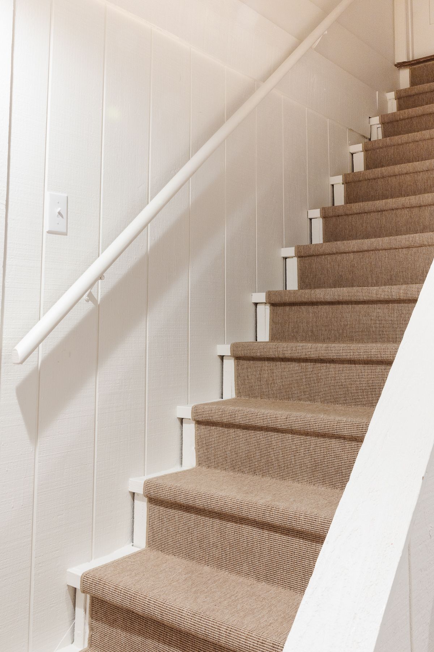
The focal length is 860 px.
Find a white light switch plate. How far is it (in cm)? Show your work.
Location: (56, 213)
Opposite edges: (56, 192), (58, 234)
Size in pixels = √((58 - 56)² + (234 - 192)²) = 42 px
True size ≈ 11.1 cm
Distance = focal length × true size / size in pixels = 860 × 11.1 / 42 = 227.3 cm
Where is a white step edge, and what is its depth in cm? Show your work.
Location: (95, 563)
Opposite edges: (66, 580), (138, 547)
Size in pixels = √((138 - 66)² + (580 - 547)²) = 79 px
True size ≈ 20.5 cm
Distance = focal length × true size / size in pixels = 860 × 20.5 / 79 = 223.2 cm
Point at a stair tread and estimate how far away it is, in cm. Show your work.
Location: (249, 497)
Opposite edges: (145, 482), (334, 511)
Size in pixels = √((334 - 145)² + (511 - 482)²) = 191 px
True size ≈ 48.6 cm
Distance = focal length × true size / size in pixels = 860 × 48.6 / 191 = 218.8 cm
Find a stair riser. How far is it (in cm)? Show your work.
Location: (233, 546)
Opposite edges: (149, 522), (313, 567)
Size in pixels = √((313 - 149)² + (567 - 522)²) = 170 px
True size ≈ 42.7 cm
Distance = focal length × true size / size in pixels = 860 × 42.7 / 170 = 216.0 cm
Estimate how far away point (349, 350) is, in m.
2.471
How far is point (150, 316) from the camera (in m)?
2.514
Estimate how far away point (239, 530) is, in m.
2.153
